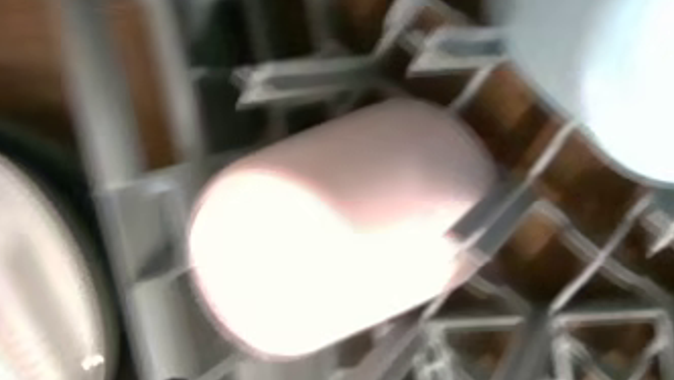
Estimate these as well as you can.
Q1. depth of the grey dishwasher rack seen at (654,360)
Reply in plain English.
A1. The scene depth at the grey dishwasher rack seen at (654,360) is 9.2 in.

Q2. How far does the camera sit from pixel (37,228)? Reply in plain English.
A2. Pixel (37,228) appears at a camera distance of 14.6 in.

Q3. Need the farther of the pink cup seen at (333,226) and pixel (68,129) from the camera. Reply in plain English.
A3. Measured from the camera, the farther of the pink cup seen at (333,226) and pixel (68,129) is pixel (68,129).

Q4. Estimate how far the pink cup seen at (333,226) lies from pixel (614,289) in the physical scene. Reply in plain English.
A4. Pixel (614,289) and the pink cup seen at (333,226) are 4.9 in apart.

Q5. Give me the depth of pixel (518,210). Reply in plain English.
A5. The range from the camera to pixel (518,210) is 8.8 in.

